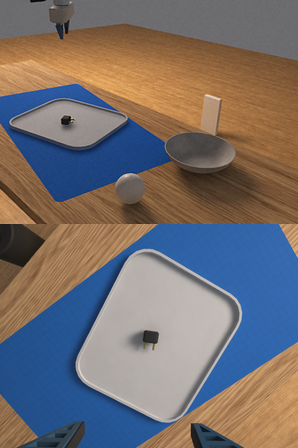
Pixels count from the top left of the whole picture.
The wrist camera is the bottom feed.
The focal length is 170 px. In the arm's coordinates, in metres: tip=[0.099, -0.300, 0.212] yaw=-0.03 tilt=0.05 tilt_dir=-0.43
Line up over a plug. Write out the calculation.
Plug: pixel (150, 338)
Going straight down, the gripper lands at: (144, 343)
Error right in the picture ≈ 0.013 m
Error up in the picture ≈ 0.012 m
Picture right, in the arm's axes = (cos(yaw), sin(yaw)) = (cos(-0.03), sin(-0.03)) = (1.000, -0.030)
Picture up, in the arm's axes = (-sin(yaw), cos(yaw)) = (0.030, 1.000)
Move = error right × picture right + error up × picture up = 0.013 × (1.000, -0.030) + 0.012 × (0.030, 1.000) = (0.013, 0.012) m
Target = tip + move = (0.099, -0.300) + (0.013, 0.012) = (0.112, -0.288) m
Distance to move = √(0.013² + 0.012²) = 0.018 m
Lined up before the move (within 0.02 m)? 0.018 < 0.02, so yes
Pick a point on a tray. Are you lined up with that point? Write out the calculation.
Tray: pixel (180, 325)
Going straight down, the gripper lands at: (144, 343)
Error right in the picture ≈ 0.079 m
Error up in the picture ≈ 0.035 m
Picture right, in the arm's axes = (cos(yaw), sin(yaw)) = (cos(-0.03), sin(-0.03)) = (1.000, -0.030)
Picture up, in the arm's axes = (-sin(yaw), cos(yaw)) = (0.030, 1.000)
Move = error right × picture right + error up × picture up = 0.079 × (1.000, -0.030) + 0.035 × (0.030, 1.000) = (0.080, 0.033) m
Target = tip + move = (0.099, -0.300) + (0.080, 0.033) = (0.179, -0.267) m
Distance to move = √(0.080² + 0.033²) = 0.087 m
Lined up (within 0.02 m)? 0.087 ≥ 0.02, so no
